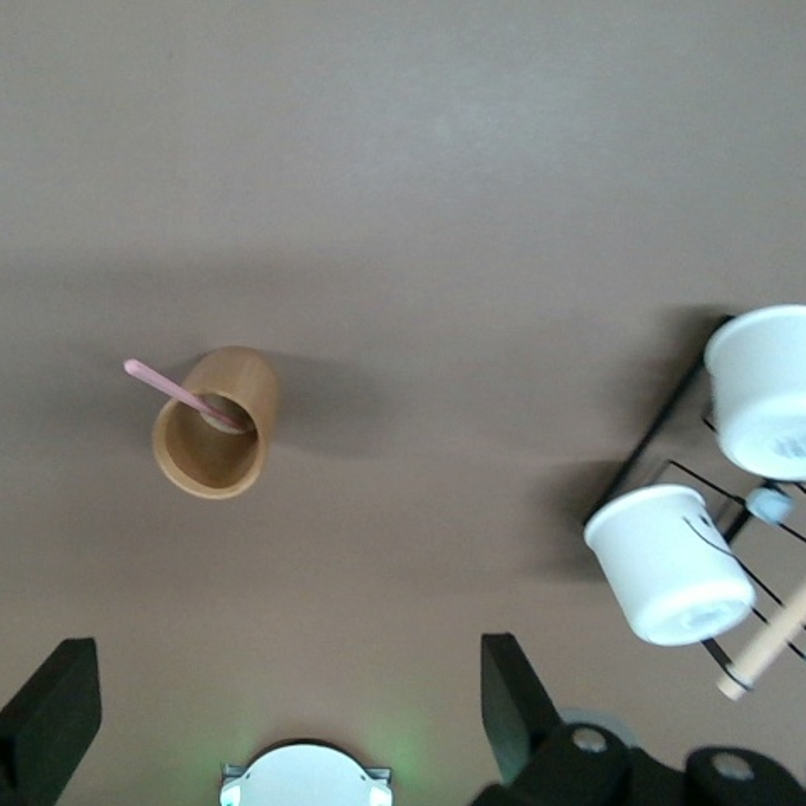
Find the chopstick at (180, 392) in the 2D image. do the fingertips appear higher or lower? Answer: The fingertips are lower in the 2D image.
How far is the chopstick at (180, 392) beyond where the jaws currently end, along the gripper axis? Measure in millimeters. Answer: About 260 millimeters along the axis.
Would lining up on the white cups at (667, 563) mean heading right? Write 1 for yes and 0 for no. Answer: 1
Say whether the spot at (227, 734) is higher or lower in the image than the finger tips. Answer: In the image, the spot at (227, 734) appears lower than the finger tips.
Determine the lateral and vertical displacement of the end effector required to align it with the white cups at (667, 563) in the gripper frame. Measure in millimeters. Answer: It's 247 millimeters to the right and 84 millimeters down in the gripper's frame.
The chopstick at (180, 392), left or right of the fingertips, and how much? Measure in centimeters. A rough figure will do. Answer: About 9 centimeters to the left.
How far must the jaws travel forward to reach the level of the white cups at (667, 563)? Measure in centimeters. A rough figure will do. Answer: Estimated 28 centimeters.
